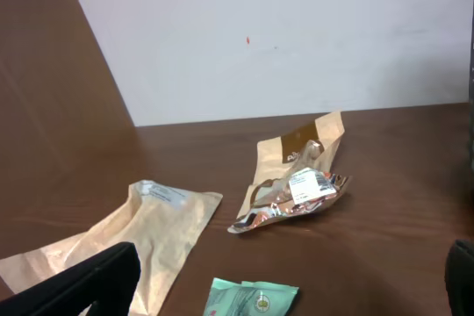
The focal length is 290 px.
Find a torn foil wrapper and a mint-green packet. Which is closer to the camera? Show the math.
Torn foil wrapper: pixel (298, 194), depth: about 33.0 cm
Mint-green packet: pixel (249, 298), depth: about 23.2 cm
Comparison: 23.2 < 33.0
Closer: mint-green packet
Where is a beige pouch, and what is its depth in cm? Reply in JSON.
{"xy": [160, 220], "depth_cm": 34.8}
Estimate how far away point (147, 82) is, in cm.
67.1
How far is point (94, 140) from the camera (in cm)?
62.5
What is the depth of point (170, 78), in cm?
65.4
